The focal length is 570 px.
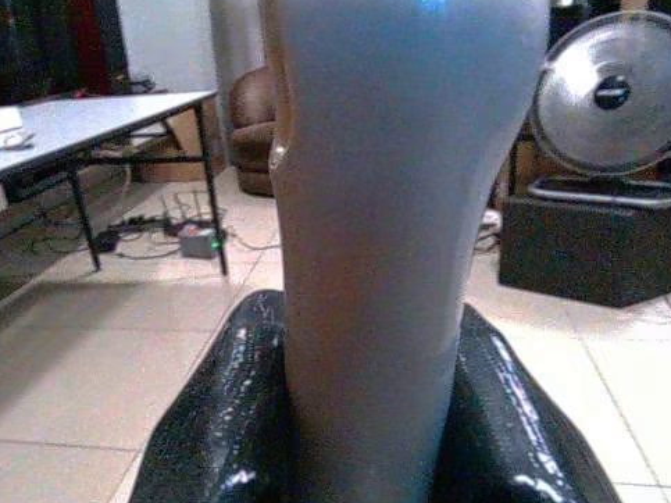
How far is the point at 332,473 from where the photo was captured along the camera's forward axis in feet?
0.212

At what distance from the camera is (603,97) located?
1.487 meters

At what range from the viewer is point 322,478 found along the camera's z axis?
66 mm

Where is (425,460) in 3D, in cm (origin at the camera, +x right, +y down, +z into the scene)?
(1.1, 2.5, 6.7)

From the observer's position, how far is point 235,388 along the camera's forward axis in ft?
0.211

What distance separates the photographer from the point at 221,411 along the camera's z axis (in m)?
0.061

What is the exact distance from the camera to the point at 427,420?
65 mm

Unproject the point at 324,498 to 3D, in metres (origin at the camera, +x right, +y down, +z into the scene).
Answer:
(-0.001, 0.029, 0.067)

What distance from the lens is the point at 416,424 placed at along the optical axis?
0.064 meters

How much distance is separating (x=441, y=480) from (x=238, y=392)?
0.090ft

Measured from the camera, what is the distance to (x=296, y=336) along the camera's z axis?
0.203 ft

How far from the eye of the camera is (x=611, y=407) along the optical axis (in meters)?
1.206

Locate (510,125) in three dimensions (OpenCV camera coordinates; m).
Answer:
(0.021, -0.015, 0.069)
